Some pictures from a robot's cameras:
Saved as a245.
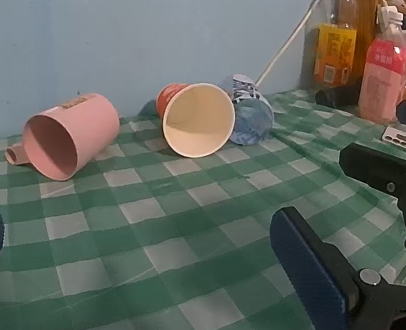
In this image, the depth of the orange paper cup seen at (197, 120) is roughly 41.3 centimeters.
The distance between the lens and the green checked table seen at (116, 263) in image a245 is 22.9 centimeters.
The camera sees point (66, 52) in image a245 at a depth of 37.6 centimeters.
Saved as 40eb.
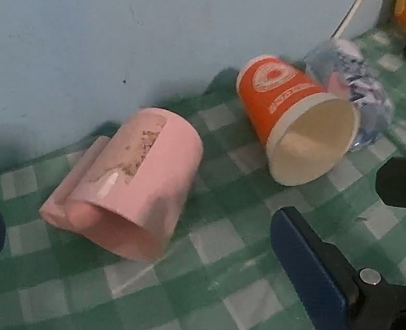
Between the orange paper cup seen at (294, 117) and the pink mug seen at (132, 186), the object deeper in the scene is the orange paper cup.
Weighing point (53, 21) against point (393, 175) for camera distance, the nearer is point (393, 175).
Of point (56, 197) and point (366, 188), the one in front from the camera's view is point (56, 197).
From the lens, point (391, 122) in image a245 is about 51.0 centimeters away.
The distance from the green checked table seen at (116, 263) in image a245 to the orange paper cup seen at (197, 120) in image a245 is 23.5 centimeters.
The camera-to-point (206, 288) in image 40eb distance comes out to 22.1 centimeters.
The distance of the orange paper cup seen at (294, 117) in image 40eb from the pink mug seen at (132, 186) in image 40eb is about 12.3 centimeters.
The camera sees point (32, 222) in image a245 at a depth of 25.0 centimeters.
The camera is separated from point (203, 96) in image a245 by 37.1 centimeters.
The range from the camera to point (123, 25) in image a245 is 40.2 centimeters.
